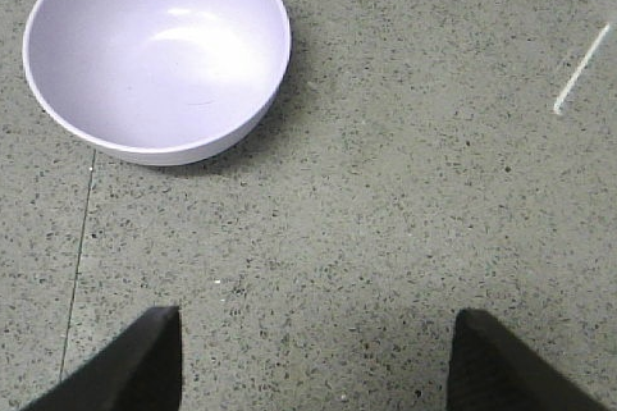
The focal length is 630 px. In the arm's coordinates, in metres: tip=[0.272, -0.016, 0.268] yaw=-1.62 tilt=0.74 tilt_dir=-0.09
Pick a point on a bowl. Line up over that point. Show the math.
Bowl: pixel (158, 40)
Going straight down, the gripper lands at: (291, 407)
Error right in the image ≈ -0.083 m
Error up in the image ≈ 0.203 m
Image right, in the arm's axes = (cos(yaw), sin(yaw)) = (cos(-1.62), sin(-1.62)) = (-0.049, -0.999)
Image up, in the arm's axes = (-sin(yaw), cos(yaw)) = (0.999, -0.049)
Move = error right × image right + error up × image up = -0.083 × (-0.049, -0.999) + 0.203 × (0.999, -0.049) = (0.207, 0.073) m
New position = tip + move = (0.272, -0.016) + (0.207, 0.073) = (0.479, 0.057) m
Distance to move = √(0.207² + 0.073²) = 0.219 m
Lined up to begin with (within 0.02 m)? 0.219 ≥ 0.02, so no
